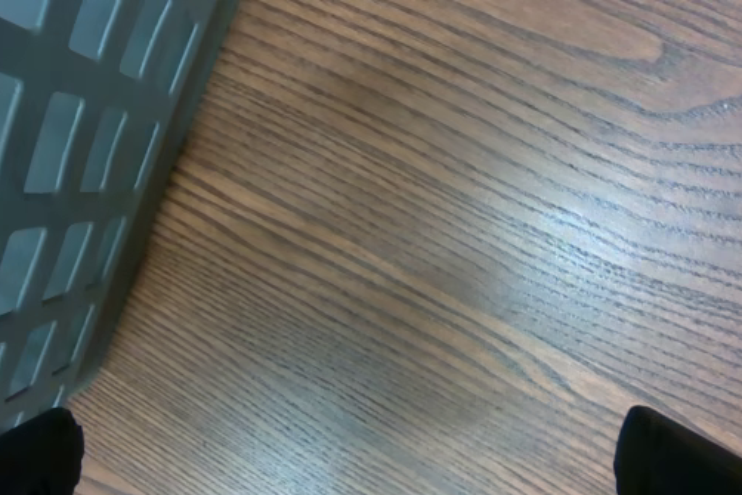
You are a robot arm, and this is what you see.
> how far do my fingers have to go to hit the grey basket located at <30, 95>, each way
left: 0.078 meters, up: 0.058 meters, forward: 0.058 meters
